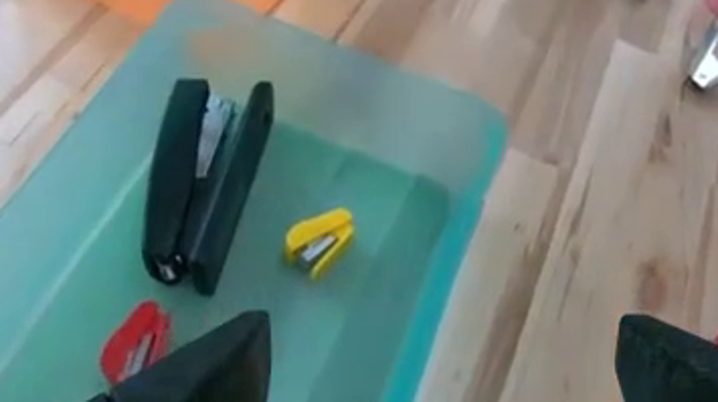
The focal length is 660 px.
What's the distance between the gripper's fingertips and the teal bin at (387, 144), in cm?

29.6

